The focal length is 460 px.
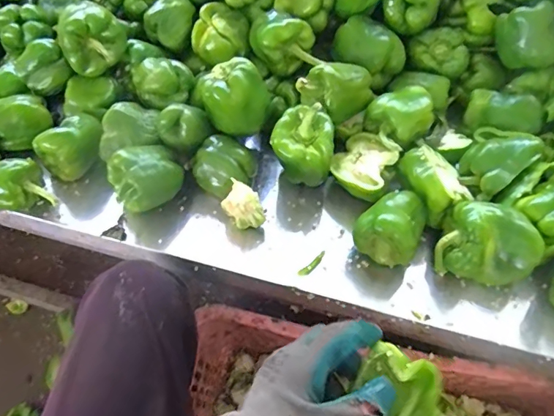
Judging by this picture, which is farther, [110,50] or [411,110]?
[110,50]

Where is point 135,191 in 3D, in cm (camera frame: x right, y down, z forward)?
(-16.7, -1.9, 54.2)

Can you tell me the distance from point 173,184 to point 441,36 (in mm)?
414

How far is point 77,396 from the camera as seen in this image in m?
0.399

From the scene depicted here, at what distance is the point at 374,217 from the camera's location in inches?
20.33

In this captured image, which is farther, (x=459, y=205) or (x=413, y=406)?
(x=459, y=205)

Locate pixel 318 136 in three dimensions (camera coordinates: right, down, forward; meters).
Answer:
(0.050, -0.086, 0.561)

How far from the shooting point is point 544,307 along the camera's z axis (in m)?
0.530

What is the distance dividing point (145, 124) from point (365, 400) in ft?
1.416

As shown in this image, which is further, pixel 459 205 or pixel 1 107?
pixel 1 107

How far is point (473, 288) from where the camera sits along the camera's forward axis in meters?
0.531

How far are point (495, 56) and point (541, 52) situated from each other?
2.43 inches

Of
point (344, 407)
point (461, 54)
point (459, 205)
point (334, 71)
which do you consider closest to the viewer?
point (344, 407)

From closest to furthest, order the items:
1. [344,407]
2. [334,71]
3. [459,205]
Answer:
[344,407] < [459,205] < [334,71]

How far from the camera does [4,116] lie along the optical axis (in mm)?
598

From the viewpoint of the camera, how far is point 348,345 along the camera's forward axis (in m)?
0.369

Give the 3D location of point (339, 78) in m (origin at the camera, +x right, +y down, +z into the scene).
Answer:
(0.076, -0.158, 0.570)

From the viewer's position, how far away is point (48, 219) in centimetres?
58.2

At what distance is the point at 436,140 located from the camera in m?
0.619

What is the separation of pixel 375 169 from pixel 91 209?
37.3 cm

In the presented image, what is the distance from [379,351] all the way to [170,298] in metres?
0.208

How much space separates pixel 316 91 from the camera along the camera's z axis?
0.579 metres

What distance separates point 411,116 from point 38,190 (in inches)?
18.52
